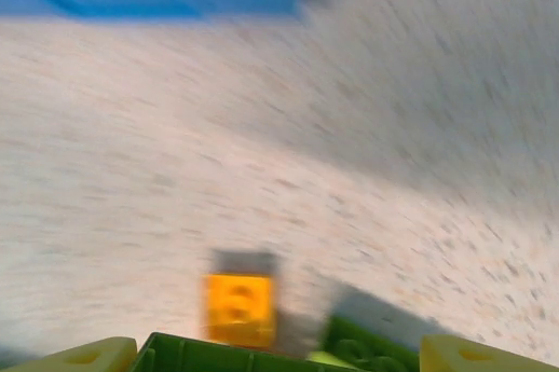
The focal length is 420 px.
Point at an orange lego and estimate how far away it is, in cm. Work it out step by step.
Pixel: (241, 315)
Edge pixels: (207, 311), (274, 311)
Size in pixels = 274 - 207 = 67 px
Actual size ≈ 3.1 cm
Distance = focal length * actual size / size in pixels = 420 * 3.1 / 67 = 19.4 cm
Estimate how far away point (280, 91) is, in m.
0.206
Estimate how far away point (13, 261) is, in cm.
23.2
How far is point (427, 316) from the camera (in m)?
0.190
